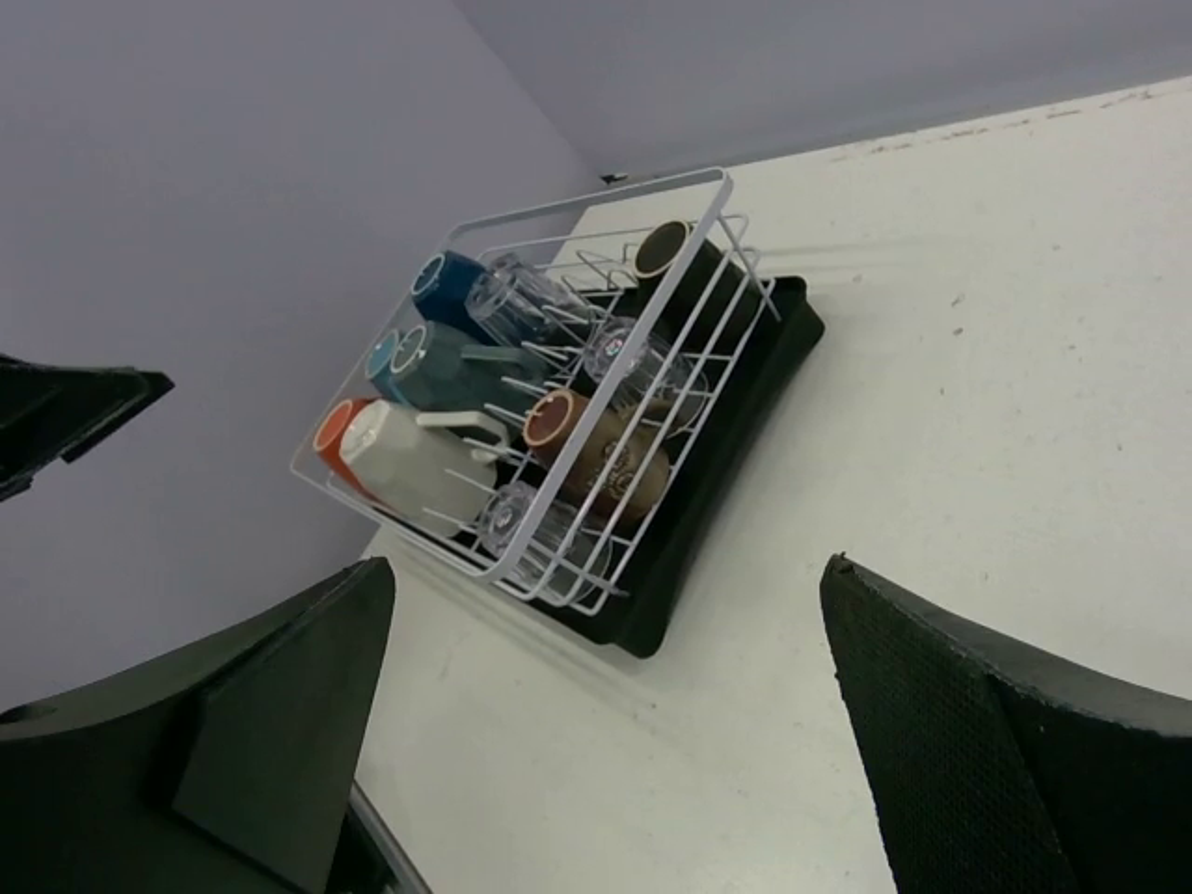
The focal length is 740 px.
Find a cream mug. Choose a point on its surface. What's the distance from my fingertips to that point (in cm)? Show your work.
Where the fingertips would meet: at (603, 547), depth ≈ 14.9 cm
Cream mug: at (406, 464), depth ≈ 57.7 cm
Forward = object depth − fingertip depth = 57.7 − 14.9 = 42.8 cm
Right of the fingertips ≈ -15.9 cm
Down from the fingertips ≈ -1.3 cm
Straight-line distance = √(forward² + right² + down²) = √(42.8² + (-15.9)² + (-1.3)²) = 45.7 cm
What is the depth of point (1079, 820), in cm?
6.5
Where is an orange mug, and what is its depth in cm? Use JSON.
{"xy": [328, 436], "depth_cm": 65.8}
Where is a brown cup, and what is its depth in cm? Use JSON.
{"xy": [552, 419], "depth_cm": 44.5}
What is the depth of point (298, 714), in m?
0.102
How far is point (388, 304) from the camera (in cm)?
84.7
